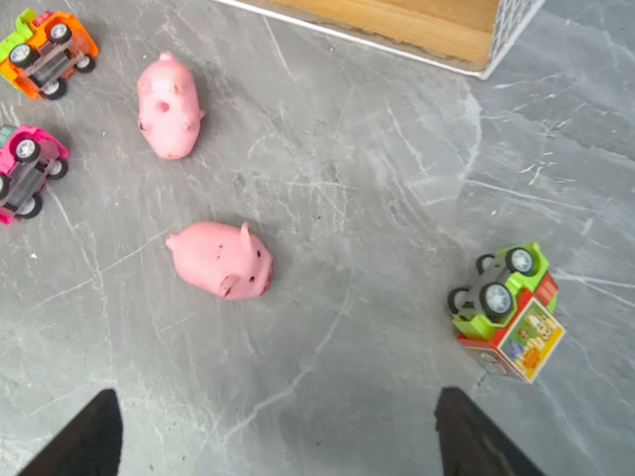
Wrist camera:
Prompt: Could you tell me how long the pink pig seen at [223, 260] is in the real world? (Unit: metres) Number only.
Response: 0.046

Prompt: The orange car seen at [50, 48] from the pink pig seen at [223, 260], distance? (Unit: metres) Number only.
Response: 0.147

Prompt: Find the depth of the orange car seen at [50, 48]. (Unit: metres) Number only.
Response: 0.218

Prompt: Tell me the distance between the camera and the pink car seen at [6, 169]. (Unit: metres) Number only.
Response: 0.191

